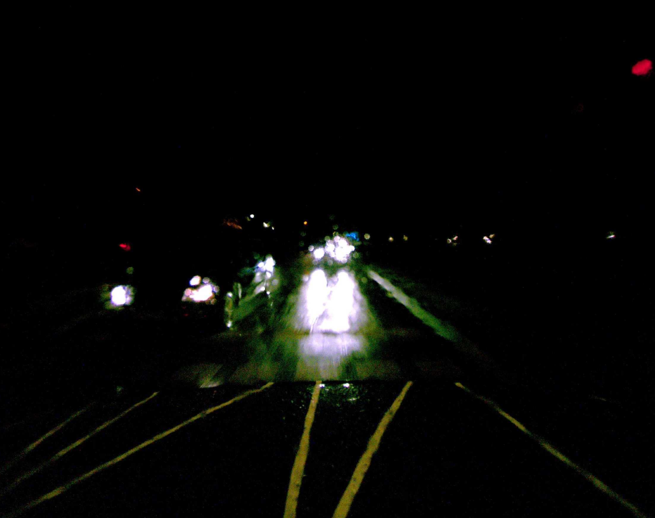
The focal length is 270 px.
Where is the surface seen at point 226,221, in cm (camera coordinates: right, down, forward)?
(-1348, -498, 3531)

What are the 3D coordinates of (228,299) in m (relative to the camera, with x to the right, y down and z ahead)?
(-1.85, 0.74, 5.00)

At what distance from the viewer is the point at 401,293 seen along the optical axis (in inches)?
283

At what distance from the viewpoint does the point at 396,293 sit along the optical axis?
7.44 metres

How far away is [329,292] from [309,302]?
3.47ft

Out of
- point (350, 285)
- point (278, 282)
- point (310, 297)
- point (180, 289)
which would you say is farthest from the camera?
point (278, 282)

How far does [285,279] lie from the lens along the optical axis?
38.7ft

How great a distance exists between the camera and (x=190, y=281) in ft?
13.8

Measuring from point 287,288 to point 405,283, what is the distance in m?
4.01

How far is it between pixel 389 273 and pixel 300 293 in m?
3.86

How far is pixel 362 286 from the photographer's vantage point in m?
8.89

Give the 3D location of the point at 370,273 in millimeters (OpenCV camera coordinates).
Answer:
(1946, 635, 12297)

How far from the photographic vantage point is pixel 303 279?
11769 mm

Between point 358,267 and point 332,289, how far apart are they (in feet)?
18.4

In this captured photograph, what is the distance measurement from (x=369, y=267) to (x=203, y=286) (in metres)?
9.61

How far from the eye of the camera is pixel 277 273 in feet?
45.8

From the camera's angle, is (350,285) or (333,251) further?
(333,251)

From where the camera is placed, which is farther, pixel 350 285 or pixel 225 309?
pixel 350 285

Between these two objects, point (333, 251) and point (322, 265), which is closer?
point (322, 265)

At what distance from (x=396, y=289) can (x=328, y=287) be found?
228 cm

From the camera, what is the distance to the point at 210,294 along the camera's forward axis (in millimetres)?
4311

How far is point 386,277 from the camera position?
9.53m

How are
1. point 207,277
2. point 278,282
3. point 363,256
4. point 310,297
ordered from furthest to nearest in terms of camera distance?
point 363,256, point 278,282, point 310,297, point 207,277
